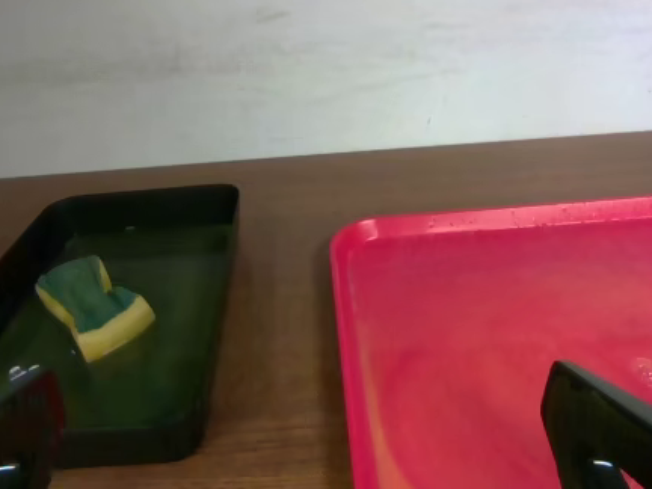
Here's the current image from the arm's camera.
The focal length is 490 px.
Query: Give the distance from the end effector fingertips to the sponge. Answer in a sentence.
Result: The Euclidean distance from the gripper fingertips to the sponge is 28.5 centimeters.
